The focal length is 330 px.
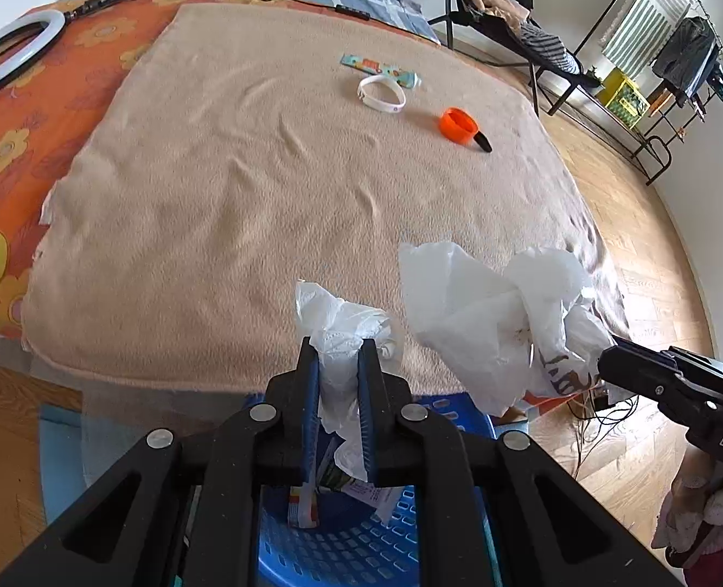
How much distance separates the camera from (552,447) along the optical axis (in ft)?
2.013

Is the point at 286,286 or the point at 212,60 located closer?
the point at 286,286

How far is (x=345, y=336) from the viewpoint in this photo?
0.116m

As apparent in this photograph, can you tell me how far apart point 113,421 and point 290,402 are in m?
0.461

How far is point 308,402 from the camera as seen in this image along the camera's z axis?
0.080 meters

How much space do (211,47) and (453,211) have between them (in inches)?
13.00

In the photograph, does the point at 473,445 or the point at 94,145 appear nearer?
the point at 473,445

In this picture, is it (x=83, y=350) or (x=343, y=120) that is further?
(x=343, y=120)

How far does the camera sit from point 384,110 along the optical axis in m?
0.320

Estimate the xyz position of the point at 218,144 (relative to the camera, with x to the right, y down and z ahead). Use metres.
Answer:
(-0.114, -0.118, 0.231)

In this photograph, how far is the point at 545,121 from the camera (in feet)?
4.415

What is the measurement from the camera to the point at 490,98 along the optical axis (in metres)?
0.455

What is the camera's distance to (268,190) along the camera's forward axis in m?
0.229

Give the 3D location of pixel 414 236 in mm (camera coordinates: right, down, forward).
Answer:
(43, -46, 266)

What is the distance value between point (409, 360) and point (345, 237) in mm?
98

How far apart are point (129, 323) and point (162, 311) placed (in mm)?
23

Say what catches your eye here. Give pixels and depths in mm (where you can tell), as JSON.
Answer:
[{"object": "tan fleece blanket", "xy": [238, 182], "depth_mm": 223}, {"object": "crumpled white tissue wad", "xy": [341, 323], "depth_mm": 121}, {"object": "blue perforated plastic laundry basket", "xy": [336, 561]}]

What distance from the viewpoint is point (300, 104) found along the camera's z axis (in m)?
0.281
